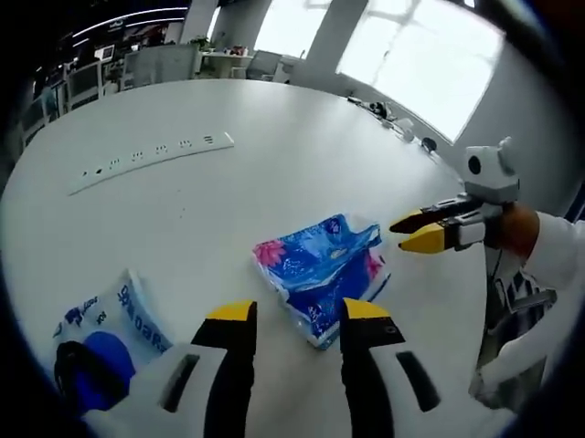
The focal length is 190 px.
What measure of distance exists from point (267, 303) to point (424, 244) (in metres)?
0.16

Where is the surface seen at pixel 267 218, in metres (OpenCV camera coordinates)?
(-0.035, 0.001, 0.217)

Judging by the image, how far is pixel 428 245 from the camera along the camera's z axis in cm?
15.6

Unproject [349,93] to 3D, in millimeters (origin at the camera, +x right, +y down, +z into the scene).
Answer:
(668, -1616, 2074)

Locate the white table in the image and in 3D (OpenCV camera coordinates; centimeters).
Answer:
[302,155], at (0.7, -11.3, 34.0)

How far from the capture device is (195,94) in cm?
43.1

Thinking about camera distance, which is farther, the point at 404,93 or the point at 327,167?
the point at 404,93

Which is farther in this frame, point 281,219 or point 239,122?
point 239,122

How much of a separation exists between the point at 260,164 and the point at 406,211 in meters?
0.29

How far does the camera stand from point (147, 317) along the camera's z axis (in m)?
0.09

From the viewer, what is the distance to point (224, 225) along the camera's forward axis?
0.19m

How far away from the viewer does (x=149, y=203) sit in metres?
0.17

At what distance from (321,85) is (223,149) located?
273.1cm

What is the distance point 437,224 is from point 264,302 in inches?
7.37

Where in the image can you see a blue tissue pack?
(322, 274)

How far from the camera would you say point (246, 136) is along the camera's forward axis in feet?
1.07

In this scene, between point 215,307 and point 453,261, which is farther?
point 453,261

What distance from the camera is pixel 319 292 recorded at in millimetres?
155

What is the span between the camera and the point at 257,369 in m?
0.11
